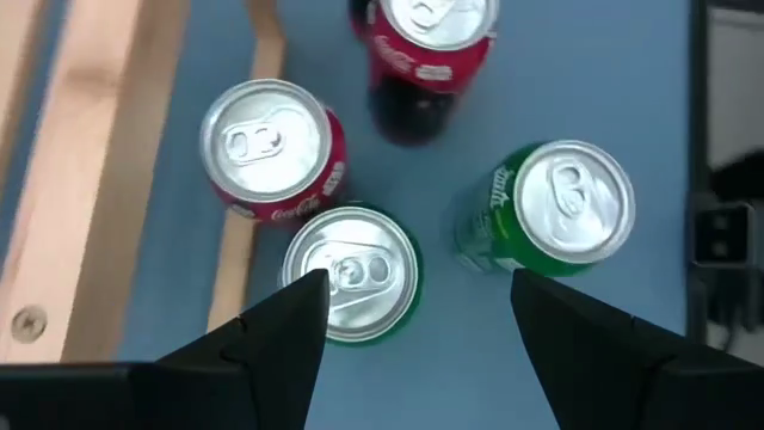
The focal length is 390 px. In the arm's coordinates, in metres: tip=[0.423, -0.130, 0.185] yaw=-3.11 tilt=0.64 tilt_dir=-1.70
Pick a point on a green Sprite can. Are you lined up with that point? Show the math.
Green Sprite can: at (351, 243)
Where the gripper would land if it went straight down: (397, 300)
Gap right in the picture ≈ -0.019 m
Gap up in the picture ≈ 0.023 m
Picture right, in the arm's axes = (cos(yaw), sin(yaw)) = (cos(-3.11), sin(-3.11)) = (-1.000, -0.032)
Picture up, in the arm's axes = (-sin(yaw), cos(yaw)) = (0.032, -1.000)
Move = gap right × picture right + gap up × picture up = -0.019 × (-1.000, -0.032) + 0.023 × (0.032, -1.000) = (0.020, -0.022) m
Target = tip + move = (0.423, -0.130) + (0.020, -0.022) = (0.443, -0.152) m
Length of the move = √(0.020² + (-0.022)²) = 0.030 m
Lined up (within 0.02 m)? 0.030 ≥ 0.02, so no
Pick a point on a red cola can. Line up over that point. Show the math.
Red cola can: at (431, 35)
Where the gripper would land if it went straight down: (397, 300)
Gap right in the picture ≈ 0.016 m
Gap up in the picture ≈ 0.119 m
Picture right, in the arm's axes = (cos(yaw), sin(yaw)) = (cos(-3.11), sin(-3.11)) = (-1.000, -0.032)
Picture up, in the arm's axes = (-sin(yaw), cos(yaw)) = (0.032, -1.000)
Move = gap right × picture right + gap up × picture up = 0.016 × (-1.000, -0.032) + 0.119 × (0.032, -1.000) = (-0.012, -0.120) m
Target = tip + move = (0.423, -0.130) + (-0.012, -0.120) = (0.411, -0.250) m
Length of the move = √((-0.012)² + (-0.120)²) = 0.121 m
Lined up already (within 0.02 m)? 0.121 ≥ 0.02, so no
